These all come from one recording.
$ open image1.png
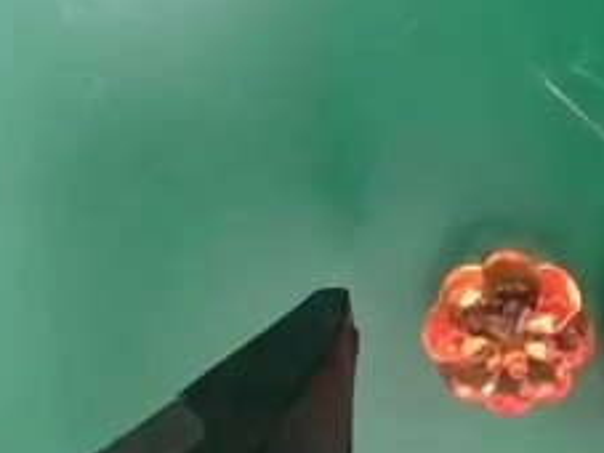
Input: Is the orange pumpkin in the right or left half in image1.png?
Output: right
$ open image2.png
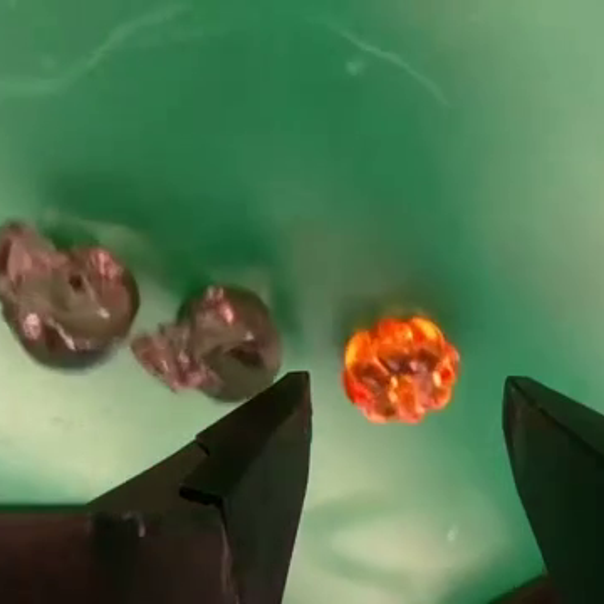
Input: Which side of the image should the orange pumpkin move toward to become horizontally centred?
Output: left
